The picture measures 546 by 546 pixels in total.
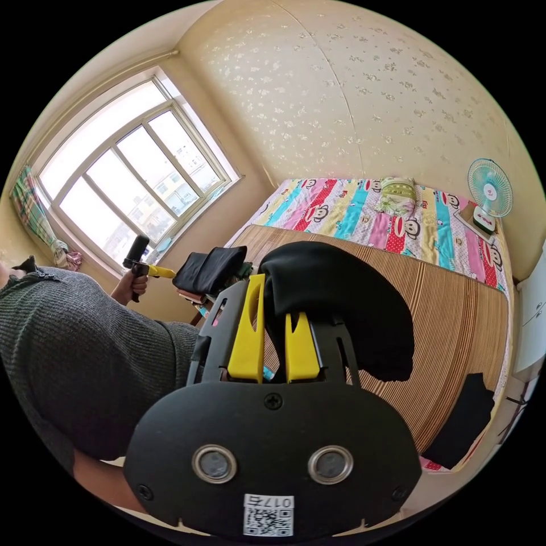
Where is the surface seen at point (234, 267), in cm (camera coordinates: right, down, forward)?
(-31.0, -8.4, 132.7)

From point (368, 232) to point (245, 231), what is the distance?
1.497m

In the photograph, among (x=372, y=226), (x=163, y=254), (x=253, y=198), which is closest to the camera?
(x=372, y=226)

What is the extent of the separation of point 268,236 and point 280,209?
52.8 centimetres

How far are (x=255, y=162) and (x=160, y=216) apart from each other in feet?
6.356

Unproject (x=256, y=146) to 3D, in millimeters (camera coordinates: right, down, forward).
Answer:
(-249, -2239, 2200)

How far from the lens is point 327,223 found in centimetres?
154.3

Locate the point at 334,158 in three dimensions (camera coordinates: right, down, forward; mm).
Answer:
(852, -1590, 1707)

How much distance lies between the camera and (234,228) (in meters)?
2.745

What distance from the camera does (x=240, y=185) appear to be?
256.7 cm

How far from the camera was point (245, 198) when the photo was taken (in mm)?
2710

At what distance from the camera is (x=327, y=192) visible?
6.031ft

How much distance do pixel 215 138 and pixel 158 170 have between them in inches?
41.00

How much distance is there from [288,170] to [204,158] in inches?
59.17

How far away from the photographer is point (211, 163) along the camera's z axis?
2343mm

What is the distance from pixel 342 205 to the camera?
1.595 metres

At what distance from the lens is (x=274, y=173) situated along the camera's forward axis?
8.479 feet

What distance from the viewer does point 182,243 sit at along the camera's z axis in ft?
7.236

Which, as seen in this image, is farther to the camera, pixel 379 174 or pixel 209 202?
pixel 209 202

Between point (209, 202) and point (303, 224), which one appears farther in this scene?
point (209, 202)

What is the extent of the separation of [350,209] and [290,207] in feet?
2.548

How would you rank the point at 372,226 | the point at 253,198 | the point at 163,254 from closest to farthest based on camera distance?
the point at 372,226 → the point at 163,254 → the point at 253,198
